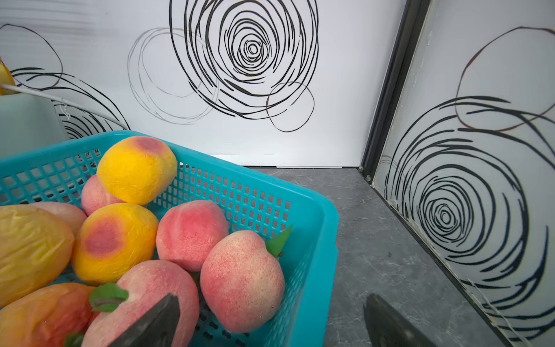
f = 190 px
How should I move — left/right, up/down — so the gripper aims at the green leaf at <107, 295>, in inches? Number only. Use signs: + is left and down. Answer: 5.2, 2.4
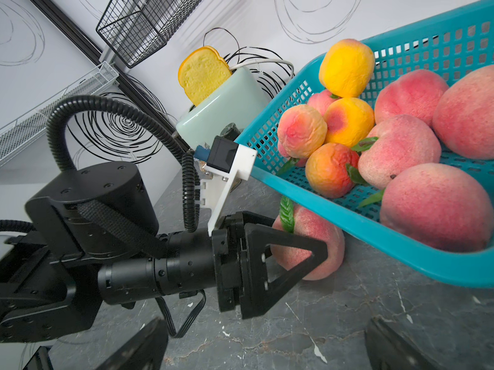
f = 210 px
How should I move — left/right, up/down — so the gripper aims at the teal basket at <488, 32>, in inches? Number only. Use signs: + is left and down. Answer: -8.7, -4.8
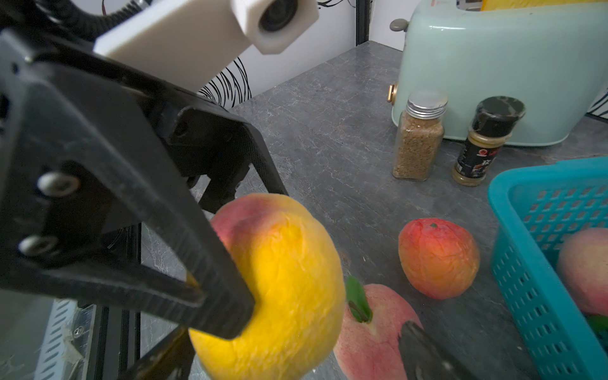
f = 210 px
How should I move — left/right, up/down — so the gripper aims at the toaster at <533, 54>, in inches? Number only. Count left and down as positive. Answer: -10.1, -4.2
